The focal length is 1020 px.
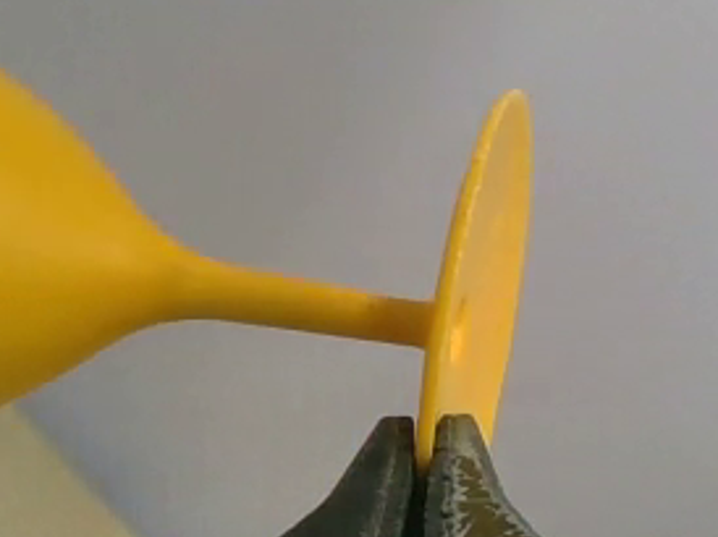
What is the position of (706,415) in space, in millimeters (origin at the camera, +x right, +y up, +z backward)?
(252, -107, -715)

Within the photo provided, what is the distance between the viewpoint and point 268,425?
79.2 centimetres

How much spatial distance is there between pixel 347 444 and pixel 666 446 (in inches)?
9.42

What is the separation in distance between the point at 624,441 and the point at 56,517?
0.41 metres

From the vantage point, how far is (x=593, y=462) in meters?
0.74

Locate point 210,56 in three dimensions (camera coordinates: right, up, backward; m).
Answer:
(-0.102, 0.149, -0.735)

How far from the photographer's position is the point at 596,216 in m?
0.70

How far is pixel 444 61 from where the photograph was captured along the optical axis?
698 millimetres

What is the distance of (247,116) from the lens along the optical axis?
2.425 ft

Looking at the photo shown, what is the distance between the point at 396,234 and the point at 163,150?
7.08 inches

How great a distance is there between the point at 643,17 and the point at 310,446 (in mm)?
398

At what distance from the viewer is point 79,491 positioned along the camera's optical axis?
2.585 feet

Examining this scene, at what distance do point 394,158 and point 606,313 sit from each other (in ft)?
0.61

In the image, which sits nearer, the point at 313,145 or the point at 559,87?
the point at 559,87

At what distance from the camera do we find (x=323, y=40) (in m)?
0.71

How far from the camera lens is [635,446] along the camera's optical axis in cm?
73.3

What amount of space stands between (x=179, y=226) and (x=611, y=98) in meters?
0.33

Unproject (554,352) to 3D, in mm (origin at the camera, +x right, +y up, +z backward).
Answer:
(142, -61, -730)

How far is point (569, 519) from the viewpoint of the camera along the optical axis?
2.489ft
